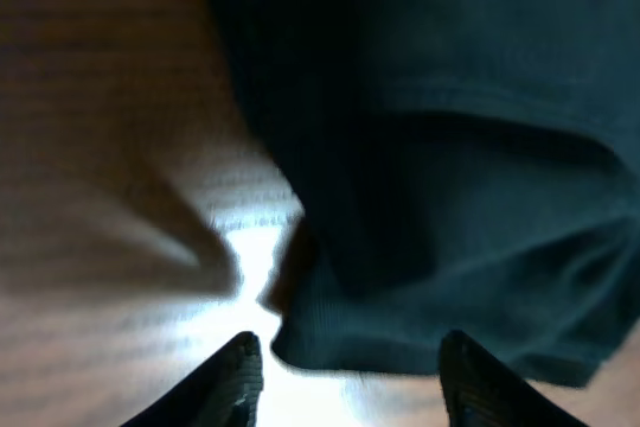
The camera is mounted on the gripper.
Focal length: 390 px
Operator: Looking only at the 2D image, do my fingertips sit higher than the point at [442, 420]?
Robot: Yes.
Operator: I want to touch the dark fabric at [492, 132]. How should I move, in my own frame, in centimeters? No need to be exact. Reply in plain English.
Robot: 4 cm to the right, 4 cm up and 4 cm forward to reach the dark fabric at [492, 132].
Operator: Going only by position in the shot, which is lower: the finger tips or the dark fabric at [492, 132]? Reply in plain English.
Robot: The finger tips are lower in the shot.
